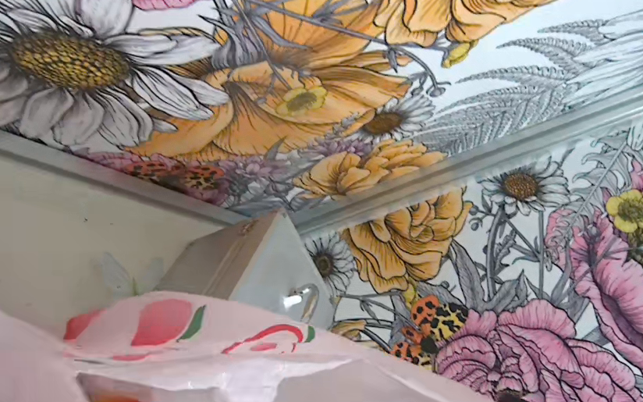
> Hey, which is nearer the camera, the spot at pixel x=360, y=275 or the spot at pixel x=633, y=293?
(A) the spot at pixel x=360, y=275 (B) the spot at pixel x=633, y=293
(B) the spot at pixel x=633, y=293
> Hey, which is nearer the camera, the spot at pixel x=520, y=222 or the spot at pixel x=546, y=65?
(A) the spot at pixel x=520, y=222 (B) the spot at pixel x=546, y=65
(B) the spot at pixel x=546, y=65
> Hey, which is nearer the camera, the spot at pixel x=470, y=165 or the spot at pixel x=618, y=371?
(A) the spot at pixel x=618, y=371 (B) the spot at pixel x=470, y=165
(A) the spot at pixel x=618, y=371
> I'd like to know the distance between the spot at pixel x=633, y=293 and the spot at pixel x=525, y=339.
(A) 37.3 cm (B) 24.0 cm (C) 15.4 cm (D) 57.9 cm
(C) 15.4 cm
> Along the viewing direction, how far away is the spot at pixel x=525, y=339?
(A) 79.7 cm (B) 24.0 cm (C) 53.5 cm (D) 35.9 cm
(A) 79.7 cm
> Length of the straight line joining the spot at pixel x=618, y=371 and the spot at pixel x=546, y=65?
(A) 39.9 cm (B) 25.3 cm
(A) 39.9 cm
